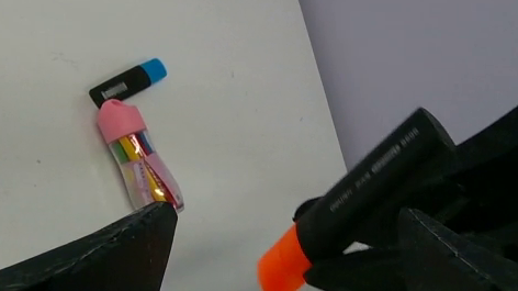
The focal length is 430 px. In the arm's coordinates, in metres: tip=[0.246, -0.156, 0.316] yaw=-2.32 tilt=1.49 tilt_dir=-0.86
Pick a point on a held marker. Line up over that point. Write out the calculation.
Held marker: at (372, 190)
Spot straight below the gripper: left of the image
Error right in the image ≈ 0.025 m
Error up in the image ≈ 0.014 m
Image right, in the arm's axes = (cos(yaw), sin(yaw)) = (cos(-2.32), sin(-2.32)) = (-0.681, -0.732)
Image up, in the arm's axes = (-sin(yaw), cos(yaw)) = (0.732, -0.681)
Move = error right · image right + error up · image up = 0.025 · (-0.681, -0.732) + 0.014 · (0.732, -0.681) = (-0.007, -0.028) m
Target = tip + move = (0.246, -0.156) + (-0.007, -0.028) = (0.239, -0.184) m
Distance to move = √((-0.007)² + (-0.028)²) = 0.029 m
Lined up before moving (within 0.02 m)? 0.029 ≥ 0.02, so no
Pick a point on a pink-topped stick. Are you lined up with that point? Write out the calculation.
Pink-topped stick: at (138, 153)
Spot straight below the gripper: left of the image
Error right in the image ≈ 0.088 m
Error up in the image ≈ 0.174 m
Image right, in the arm's axes = (cos(yaw), sin(yaw)) = (cos(-2.32), sin(-2.32)) = (-0.681, -0.732)
Image up, in the arm's axes = (-sin(yaw), cos(yaw)) = (0.732, -0.681)
Move = error right · image right + error up · image up = 0.088 · (-0.681, -0.732) + 0.174 · (0.732, -0.681) = (0.067, -0.183) m
Target = tip + move = (0.246, -0.156) + (0.067, -0.183) = (0.313, -0.339) m
Distance to move = √(0.067² + (-0.183)²) = 0.195 m
Lined up (within 0.02 m)? 0.195 ≥ 0.02, so no
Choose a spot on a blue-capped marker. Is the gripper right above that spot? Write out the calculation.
Blue-capped marker: at (131, 82)
Spot straight below the gripper: left of the image
Error right in the image ≈ 0.070 m
Error up in the image ≈ 0.264 m
Image right, in the arm's axes = (cos(yaw), sin(yaw)) = (cos(-2.32), sin(-2.32)) = (-0.681, -0.732)
Image up, in the arm's axes = (-sin(yaw), cos(yaw)) = (0.732, -0.681)
Move = error right · image right + error up · image up = 0.070 · (-0.681, -0.732) + 0.264 · (0.732, -0.681) = (0.146, -0.231) m
Target = tip + move = (0.246, -0.156) + (0.146, -0.231) = (0.392, -0.387) m
Distance to move = √(0.146² + (-0.231)²) = 0.273 m
Lined up (within 0.02 m)? 0.273 ≥ 0.02, so no
